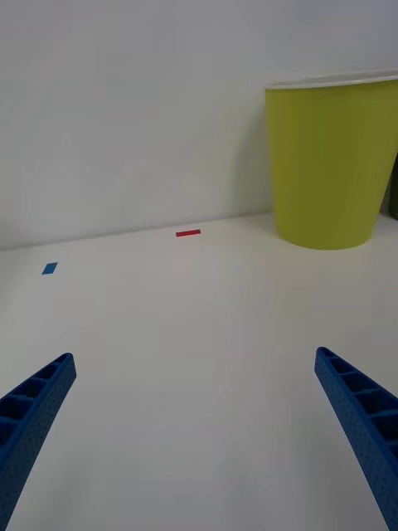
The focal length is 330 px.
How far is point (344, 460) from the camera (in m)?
0.224
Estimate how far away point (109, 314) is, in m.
0.413
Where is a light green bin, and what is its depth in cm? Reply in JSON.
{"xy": [332, 158], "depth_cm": 42.5}
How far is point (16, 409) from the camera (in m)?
0.121
